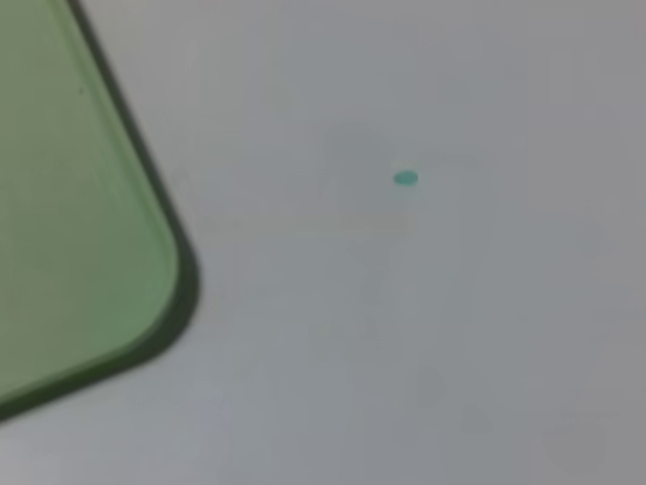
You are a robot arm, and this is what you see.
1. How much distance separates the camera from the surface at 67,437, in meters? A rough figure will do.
About 0.34 m.
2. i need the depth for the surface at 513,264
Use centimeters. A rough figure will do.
About 37 cm.
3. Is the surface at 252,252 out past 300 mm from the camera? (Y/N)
Y.
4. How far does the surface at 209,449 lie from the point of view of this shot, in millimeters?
About 341 mm.
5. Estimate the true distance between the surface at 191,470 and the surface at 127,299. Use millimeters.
About 65 mm.
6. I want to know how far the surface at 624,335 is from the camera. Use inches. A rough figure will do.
About 14 in.
